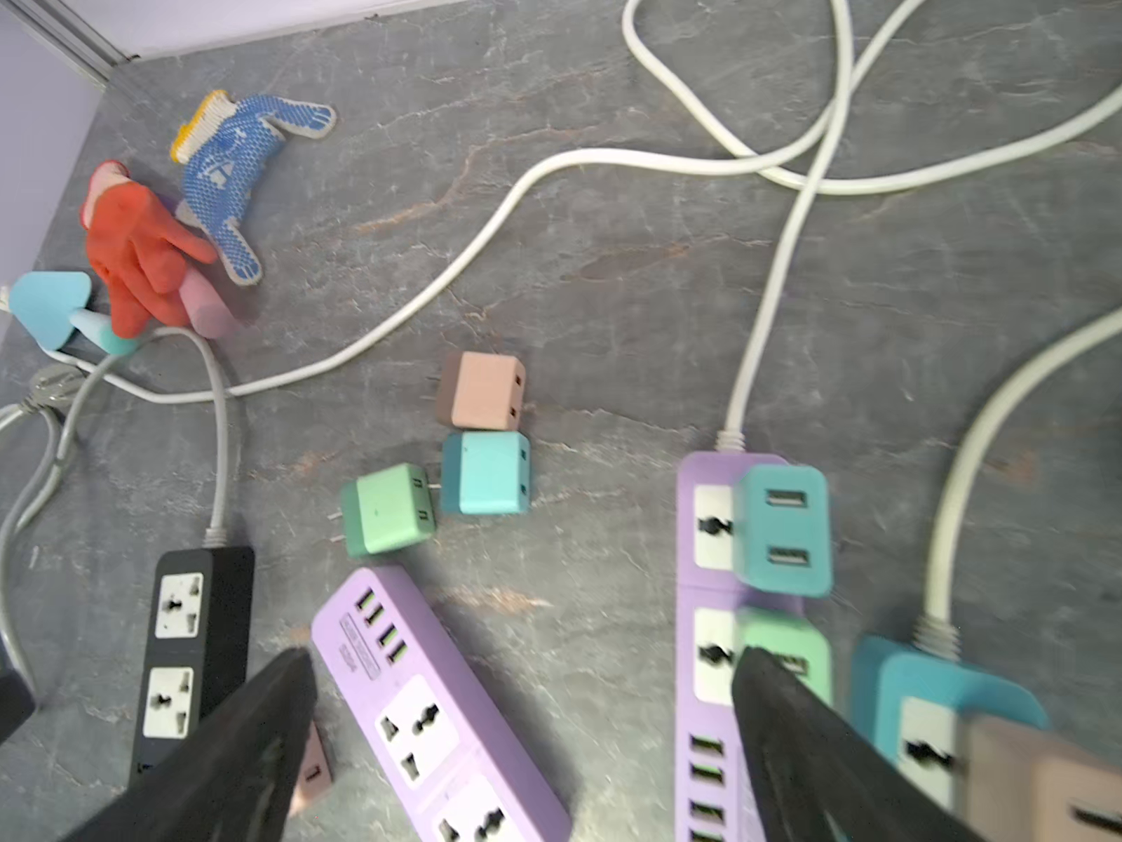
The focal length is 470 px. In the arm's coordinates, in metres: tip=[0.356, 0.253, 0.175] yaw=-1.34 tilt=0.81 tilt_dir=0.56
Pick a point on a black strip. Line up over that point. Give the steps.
Black strip: at (191, 619)
Going straight down, the gripper lands at: (618, 603)
Error right in the picture ≈ -0.256 m
Error up in the picture ≈ -0.013 m
Picture right, in the arm's axes = (cos(yaw), sin(yaw)) = (cos(-1.34), sin(-1.34)) = (0.229, -0.973)
Picture up, in the arm's axes = (-sin(yaw), cos(yaw)) = (0.973, 0.229)
Move = error right · picture right + error up · picture up = -0.256 · (0.229, -0.973) + (-0.013) · (0.973, 0.229) = (-0.071, 0.246) m
New position = tip + move = (0.356, 0.253) + (-0.071, 0.246) = (0.285, 0.499) m
Length of the move = √((-0.071)² + 0.246²) = 0.256 m
Already lined up (within 0.02 m)? 0.256 ≥ 0.02, so no
